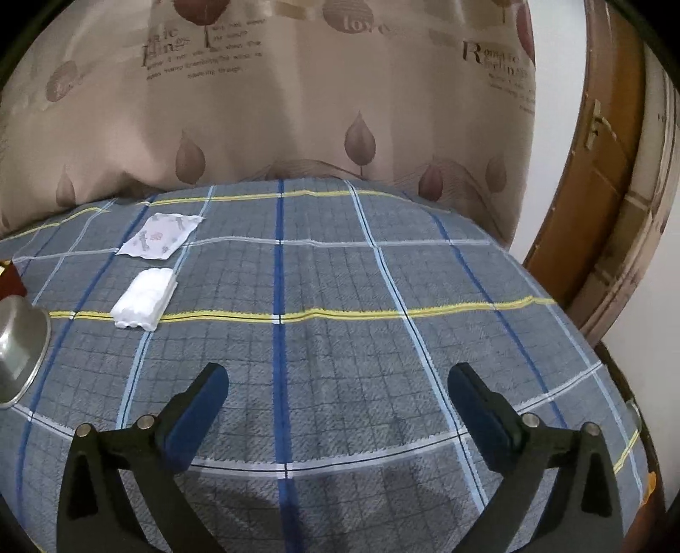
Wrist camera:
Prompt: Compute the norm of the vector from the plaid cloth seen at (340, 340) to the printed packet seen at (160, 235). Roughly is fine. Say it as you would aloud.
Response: twenty-three centimetres

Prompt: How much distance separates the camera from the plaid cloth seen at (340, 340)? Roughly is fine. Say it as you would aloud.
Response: eighteen centimetres

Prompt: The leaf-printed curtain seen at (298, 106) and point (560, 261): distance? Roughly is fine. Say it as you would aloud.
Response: ninety-five centimetres

